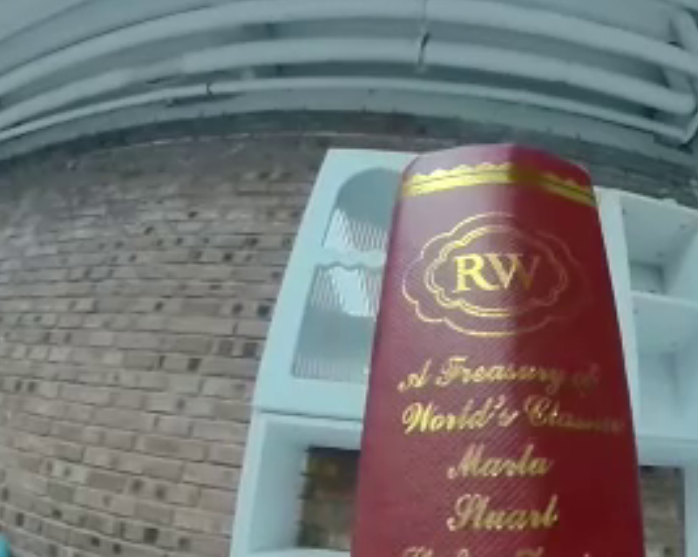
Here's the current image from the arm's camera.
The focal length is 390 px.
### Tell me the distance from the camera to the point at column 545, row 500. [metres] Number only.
0.06

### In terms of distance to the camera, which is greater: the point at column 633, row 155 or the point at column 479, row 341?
point at column 633, row 155

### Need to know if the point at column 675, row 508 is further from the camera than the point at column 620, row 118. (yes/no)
No

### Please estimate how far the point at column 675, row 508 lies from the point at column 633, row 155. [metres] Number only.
1.40

